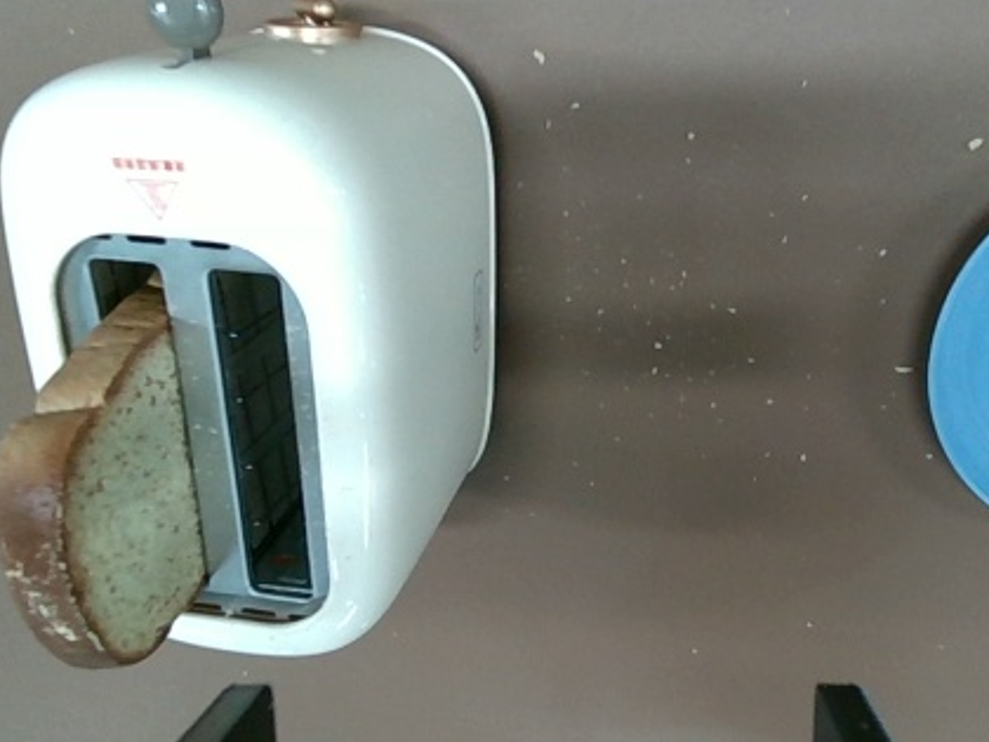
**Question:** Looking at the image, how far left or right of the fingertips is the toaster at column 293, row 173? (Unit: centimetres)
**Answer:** 8.4 centimetres to the left

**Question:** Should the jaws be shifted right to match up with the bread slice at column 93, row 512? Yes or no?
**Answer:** no

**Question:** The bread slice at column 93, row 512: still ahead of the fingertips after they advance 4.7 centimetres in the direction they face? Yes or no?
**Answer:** yes

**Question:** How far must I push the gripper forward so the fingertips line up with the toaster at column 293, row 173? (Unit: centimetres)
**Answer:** 12.0 centimetres

